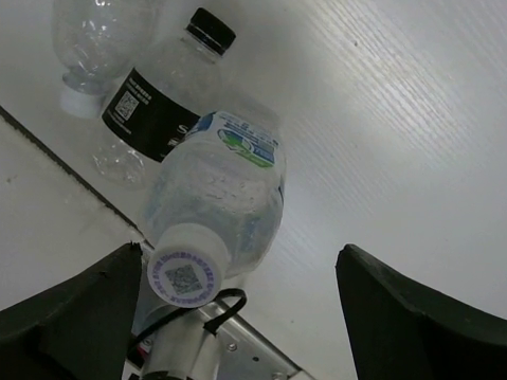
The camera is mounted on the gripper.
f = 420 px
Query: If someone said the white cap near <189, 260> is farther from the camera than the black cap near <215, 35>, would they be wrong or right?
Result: wrong
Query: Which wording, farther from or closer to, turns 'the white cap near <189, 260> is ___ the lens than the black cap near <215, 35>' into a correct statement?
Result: closer to
